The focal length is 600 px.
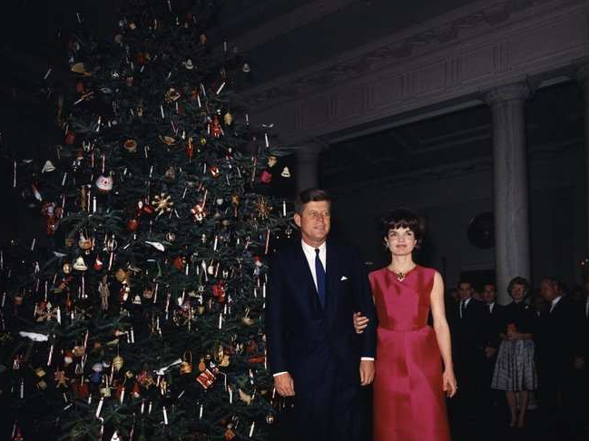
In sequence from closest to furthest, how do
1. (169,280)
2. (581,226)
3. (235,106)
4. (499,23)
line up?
(169,280) → (235,106) → (499,23) → (581,226)

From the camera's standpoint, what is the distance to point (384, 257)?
2023 cm

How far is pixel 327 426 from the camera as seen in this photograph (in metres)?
3.25

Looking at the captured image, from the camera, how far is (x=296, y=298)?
11.2ft

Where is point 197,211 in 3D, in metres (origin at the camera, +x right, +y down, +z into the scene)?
(-0.75, -0.07, 4.61)

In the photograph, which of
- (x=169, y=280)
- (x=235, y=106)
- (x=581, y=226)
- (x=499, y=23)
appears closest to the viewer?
(x=169, y=280)

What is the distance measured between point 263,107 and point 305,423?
11108 mm

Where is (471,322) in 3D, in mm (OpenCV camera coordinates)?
(2559, 1477, 8676)

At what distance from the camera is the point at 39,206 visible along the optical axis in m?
4.75

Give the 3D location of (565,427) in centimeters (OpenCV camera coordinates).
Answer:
(344, 263, 761)

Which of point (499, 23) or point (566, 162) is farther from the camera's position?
point (566, 162)

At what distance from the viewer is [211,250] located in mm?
4622

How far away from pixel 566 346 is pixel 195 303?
5.31 meters

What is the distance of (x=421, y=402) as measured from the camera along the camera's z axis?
140 inches

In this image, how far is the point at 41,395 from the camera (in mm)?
4663

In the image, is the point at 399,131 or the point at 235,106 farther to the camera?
the point at 399,131

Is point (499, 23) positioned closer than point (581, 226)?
Yes

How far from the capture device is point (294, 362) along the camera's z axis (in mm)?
3351

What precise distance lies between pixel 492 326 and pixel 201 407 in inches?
215

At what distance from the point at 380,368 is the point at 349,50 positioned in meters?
9.08

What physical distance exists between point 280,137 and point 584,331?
7.80 metres

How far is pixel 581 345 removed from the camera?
7672 millimetres

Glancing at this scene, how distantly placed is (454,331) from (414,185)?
1141 cm
